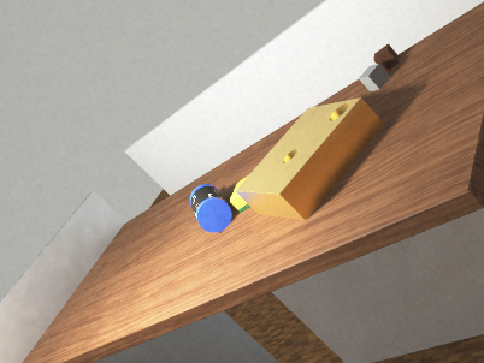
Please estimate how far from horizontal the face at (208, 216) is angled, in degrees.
90
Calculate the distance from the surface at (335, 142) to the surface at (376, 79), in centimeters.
22.7
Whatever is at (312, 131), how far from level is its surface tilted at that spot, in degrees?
0
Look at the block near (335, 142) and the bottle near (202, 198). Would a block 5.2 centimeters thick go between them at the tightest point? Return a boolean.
True
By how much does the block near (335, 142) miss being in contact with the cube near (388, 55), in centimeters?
15.0
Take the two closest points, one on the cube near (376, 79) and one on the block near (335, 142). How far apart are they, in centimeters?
9.9
